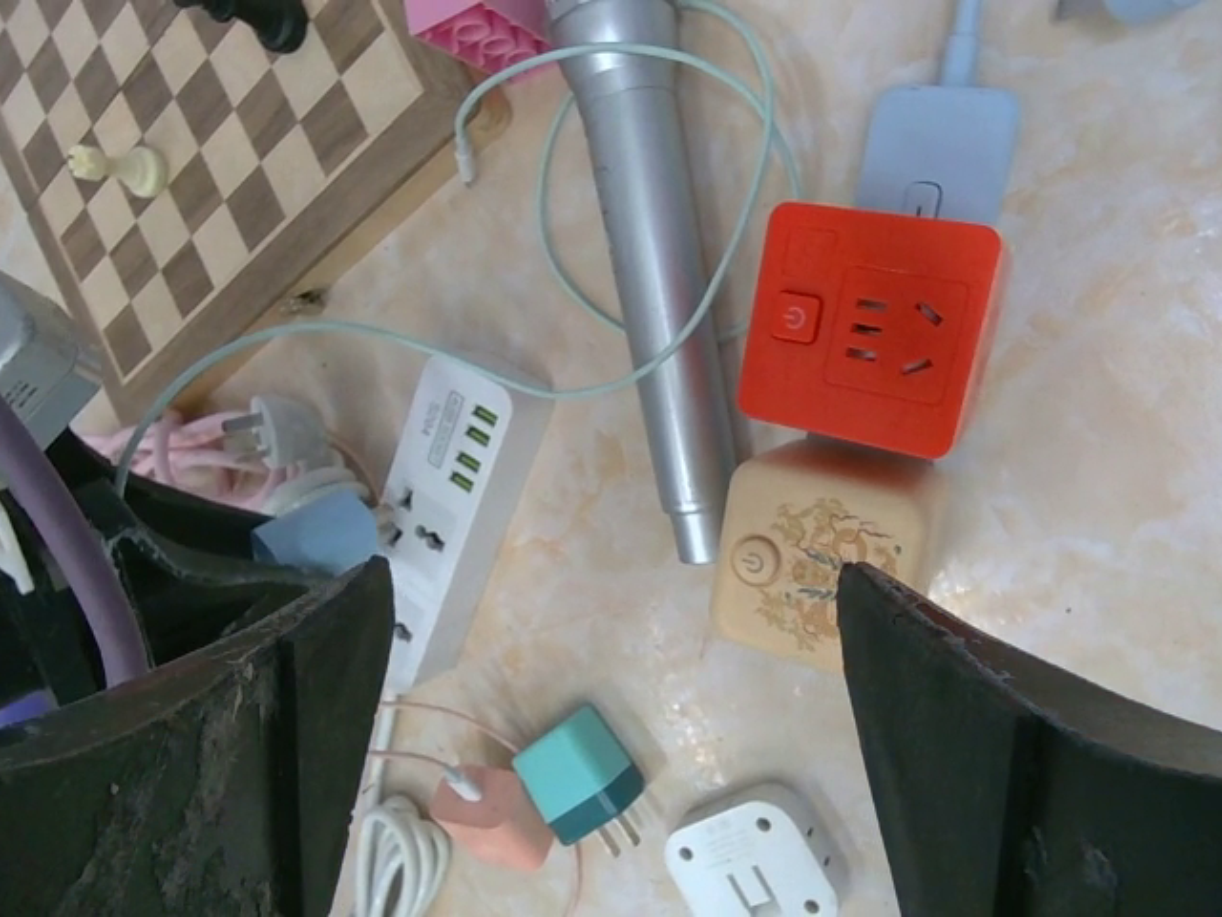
If paper is unrolled rightward across the image from beyond both, which of the beige cube socket located at (829, 501) or the power strip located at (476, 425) vanishes under it first?
Answer:
the power strip
Is the sign of range_to(the red cube socket located at (875, 297)) minus range_to(the power strip) negative or positive?
Answer:
negative
If crop_x is updated from the power strip's center x to the beige cube socket located at (829, 501)'s center x, does the crop move toward the right or left?
Answer:
right
Would the red cube socket located at (875, 297) have to move leftward in the picture to reach its centre?
Answer:
yes
Suppose a sound pulse were emitted from the camera. Which would it hit later, the power strip or the beige cube socket located at (829, 501)?
Answer:
the power strip
